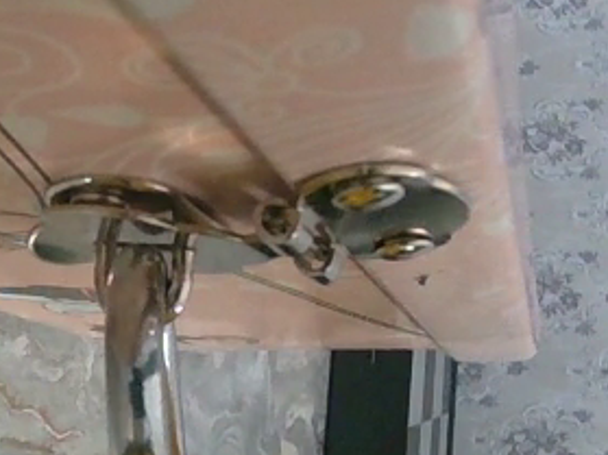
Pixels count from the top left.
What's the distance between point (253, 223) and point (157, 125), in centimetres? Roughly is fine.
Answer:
2
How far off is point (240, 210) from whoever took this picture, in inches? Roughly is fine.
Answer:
3
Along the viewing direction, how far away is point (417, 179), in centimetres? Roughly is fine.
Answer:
7
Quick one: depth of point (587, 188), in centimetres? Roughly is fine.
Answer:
63
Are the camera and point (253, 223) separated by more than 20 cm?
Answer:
No.
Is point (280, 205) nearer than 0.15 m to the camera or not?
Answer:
Yes.
